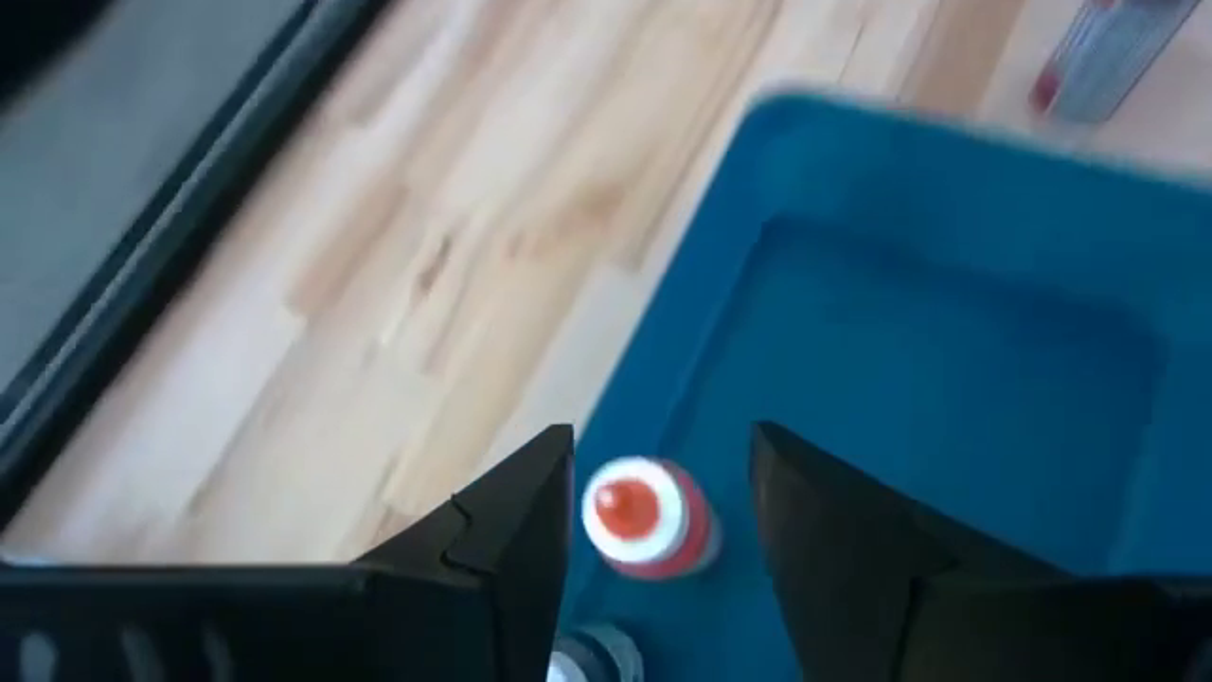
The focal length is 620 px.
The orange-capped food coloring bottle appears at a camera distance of 15.4 centimeters.
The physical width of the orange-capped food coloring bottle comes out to 3.4 centimeters.
